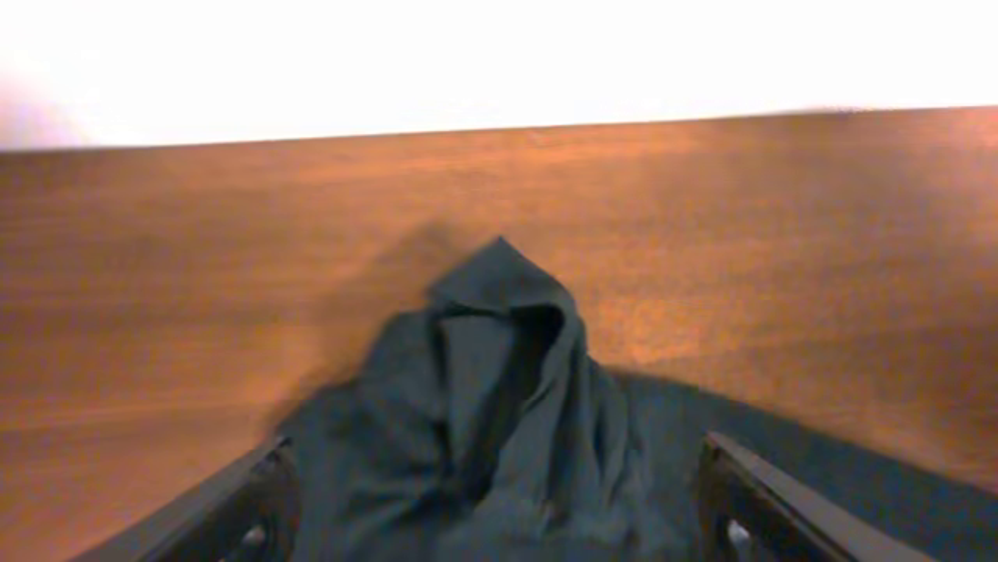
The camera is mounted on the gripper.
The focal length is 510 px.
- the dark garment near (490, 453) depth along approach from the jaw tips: 0.088 meters
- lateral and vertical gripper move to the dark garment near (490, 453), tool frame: 0.003 meters left, 0.086 meters down
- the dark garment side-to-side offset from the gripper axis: 0.003 meters left
